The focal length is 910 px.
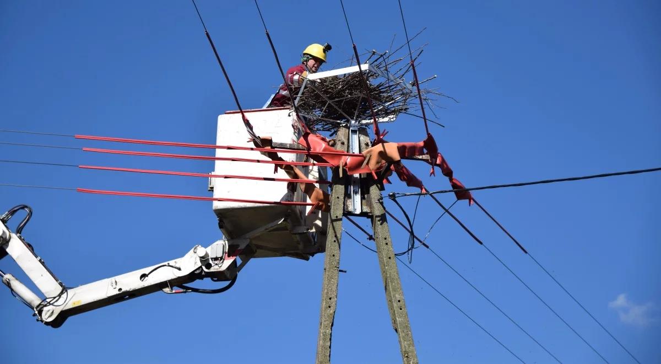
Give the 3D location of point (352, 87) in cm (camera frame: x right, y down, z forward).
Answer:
(32, -136, 1327)

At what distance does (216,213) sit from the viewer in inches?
544

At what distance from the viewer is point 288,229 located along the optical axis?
14086 millimetres

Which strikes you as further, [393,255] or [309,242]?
[309,242]

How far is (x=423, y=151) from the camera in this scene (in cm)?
1262

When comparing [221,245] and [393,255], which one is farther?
[221,245]

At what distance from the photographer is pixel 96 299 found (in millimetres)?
14516

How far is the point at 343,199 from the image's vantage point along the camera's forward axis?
40.3ft

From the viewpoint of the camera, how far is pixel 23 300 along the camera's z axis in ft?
47.5

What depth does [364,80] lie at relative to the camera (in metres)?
12.2

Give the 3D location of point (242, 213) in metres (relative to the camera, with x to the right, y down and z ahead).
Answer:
(-1.32, 0.47, 13.77)

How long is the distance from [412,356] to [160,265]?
5187 mm

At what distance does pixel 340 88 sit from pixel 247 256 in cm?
345

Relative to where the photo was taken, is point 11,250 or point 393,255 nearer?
point 393,255

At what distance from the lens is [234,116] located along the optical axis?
14422 millimetres

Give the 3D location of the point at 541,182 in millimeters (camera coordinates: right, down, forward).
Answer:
(2451, 10, 10625)

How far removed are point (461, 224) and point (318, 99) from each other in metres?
2.79

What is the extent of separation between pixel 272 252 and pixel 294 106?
12.0ft

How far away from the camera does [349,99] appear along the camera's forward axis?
1330 cm

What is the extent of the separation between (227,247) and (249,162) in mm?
1407

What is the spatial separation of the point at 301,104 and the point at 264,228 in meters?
2.00
